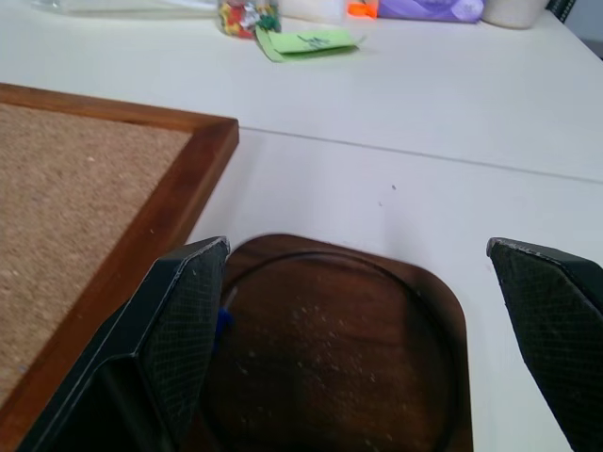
> From this vantage point, how far off is the tray at 377,368 in centimetres? Just the number.
12
> From this vantage point, how far off is the point at 232,45 in centimetres? Just the number.
33
> From this vantage point, how far off is the point at 47,124 in centimetres? Just the number.
20
